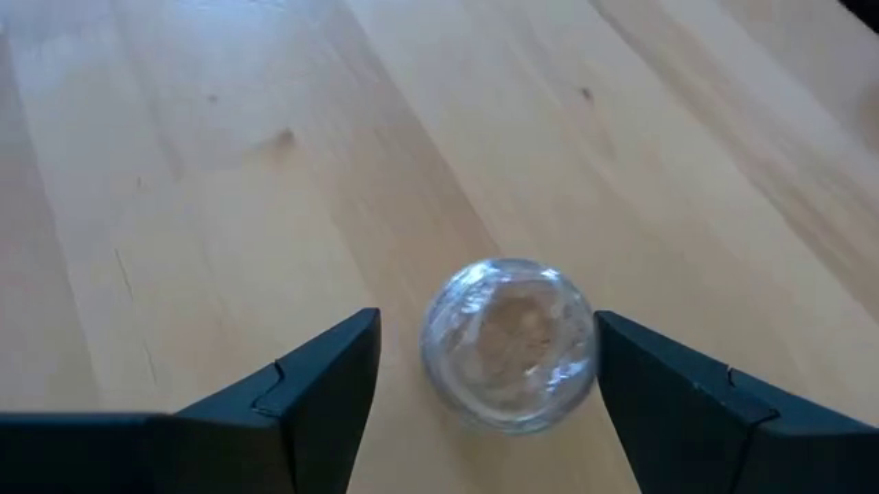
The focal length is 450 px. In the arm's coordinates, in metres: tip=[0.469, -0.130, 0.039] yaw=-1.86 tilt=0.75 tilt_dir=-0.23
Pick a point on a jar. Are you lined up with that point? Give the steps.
Jar: pixel (508, 342)
Where the gripper would land if it went straight down: (484, 329)
Error right in the picture ≈ 0.004 m
Error up in the picture ≈ -0.007 m
Picture right, in the arm's axes = (cos(yaw), sin(yaw)) = (cos(-1.86), sin(-1.86)) = (-0.285, -0.958)
Picture up, in the arm's axes = (-sin(yaw), cos(yaw)) = (0.958, -0.285)
Move = error right × picture right + error up × picture up = 0.004 × (-0.285, -0.958) + (-0.007) × (0.958, -0.285) = (-0.008, -0.002) m
New position = tip + move = (0.469, -0.130) + (-0.008, -0.002) = (0.461, -0.132) m
Length of the move = √((-0.008)² + (-0.002)²) = 0.008 m
Lined up (within 0.02 m)? 0.008 < 0.02, so yes
